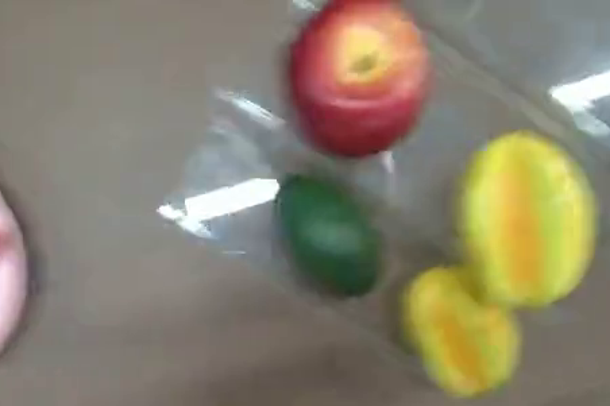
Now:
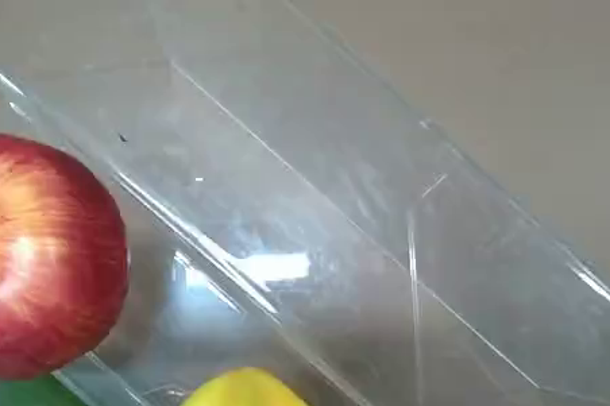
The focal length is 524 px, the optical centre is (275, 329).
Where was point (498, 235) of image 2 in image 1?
[569, 54]
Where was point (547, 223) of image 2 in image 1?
[601, 39]
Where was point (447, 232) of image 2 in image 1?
[534, 58]
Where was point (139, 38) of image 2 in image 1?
out of view
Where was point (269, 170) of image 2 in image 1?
hidden
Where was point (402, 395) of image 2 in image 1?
hidden
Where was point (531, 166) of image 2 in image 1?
out of view
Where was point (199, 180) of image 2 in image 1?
hidden
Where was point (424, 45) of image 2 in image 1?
out of view
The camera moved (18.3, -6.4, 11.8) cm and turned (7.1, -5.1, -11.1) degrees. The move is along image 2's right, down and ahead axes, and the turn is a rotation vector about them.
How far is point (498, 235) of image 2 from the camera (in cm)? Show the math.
Same point in image 1: (569, 54)
Lens distortion: small
Without the rotation = (569, 54) rotated by (-7.1, 5.1, 11.1) degrees = (660, 184)
Disparity in x = 660 - 498 = 162 px
Pixels from centre = 660 - 275 = 385 px
Depth = (focal length × move right - pixels from centre × move ahead) / disparity = (524 × 18.3 - 385 × 11.8) / 162 = (9589.2 - 4543) / 162 = 5046.2 / 162 = 31.1 cm
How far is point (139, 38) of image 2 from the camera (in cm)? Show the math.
Same point in image 1: out of view, so can't triangulate
Depth by eye ≈ 30.1 cm
